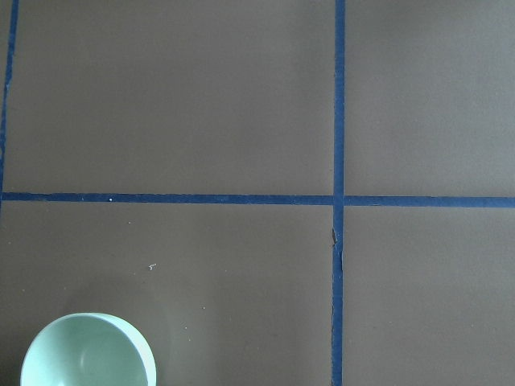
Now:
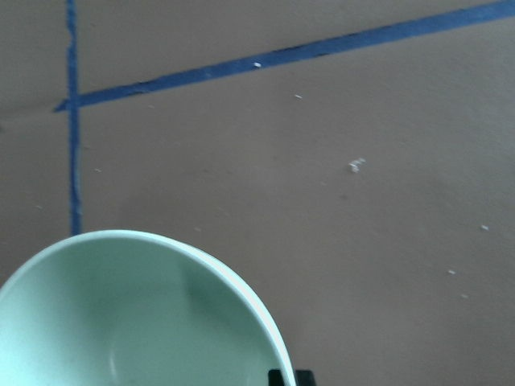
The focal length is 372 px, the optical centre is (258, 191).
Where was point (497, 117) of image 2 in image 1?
[220, 254]
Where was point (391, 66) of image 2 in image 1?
[177, 216]
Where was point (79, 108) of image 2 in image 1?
[2, 201]
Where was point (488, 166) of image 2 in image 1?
[212, 278]
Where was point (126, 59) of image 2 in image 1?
[35, 177]
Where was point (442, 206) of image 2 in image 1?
[189, 295]
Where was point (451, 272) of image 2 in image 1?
[188, 329]
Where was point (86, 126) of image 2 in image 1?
[5, 213]
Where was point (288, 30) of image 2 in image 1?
[129, 183]
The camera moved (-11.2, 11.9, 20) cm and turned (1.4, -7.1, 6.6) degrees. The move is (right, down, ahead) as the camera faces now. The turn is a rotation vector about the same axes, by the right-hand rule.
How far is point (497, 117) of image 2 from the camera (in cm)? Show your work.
Match in image 1: (220, 254)
Lens distortion: small
Without the rotation = (220, 254) rotated by (-1.4, 7.1, -6.6) degrees = (274, 264)
Shift in x = 274 - 497 = -223 px
Pixels from centre = 274 - 258 = 16 px
Depth = (focal length * move right - pixels from centre * move ahead) / shift = (372 * (-11.2) - 16 * 20) / (-223) = (-4166.4 - 320) / (-223) = -4486.4 / (-223) = 20.1 cm
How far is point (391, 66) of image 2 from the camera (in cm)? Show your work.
Match in image 1: (177, 216)
Lens distortion: small
Without the rotation = (177, 216) rotated by (-1.4, 7.1, -6.6) degrees = (228, 231)
Shift in y = 231 - 66 = 165 px
Pixels from centre = 231 - 191 = 40 px
Depth = (focal length * move down - pixels from centre * move ahead) / shift = (372 * 11.9 - 40 * 20) / 165 = (4426.8 - 800) / 165 = 3626.8 / 165 = 22.0 cm
